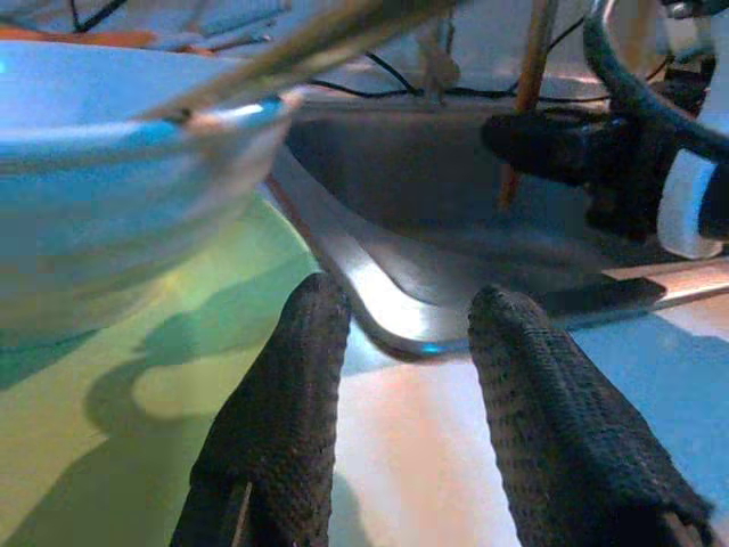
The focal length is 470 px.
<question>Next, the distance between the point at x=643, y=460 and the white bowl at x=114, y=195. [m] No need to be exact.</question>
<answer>0.09</answer>
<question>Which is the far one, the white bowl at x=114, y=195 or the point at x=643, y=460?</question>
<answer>white bowl at x=114, y=195</answer>
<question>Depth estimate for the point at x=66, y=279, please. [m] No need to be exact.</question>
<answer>0.09</answer>
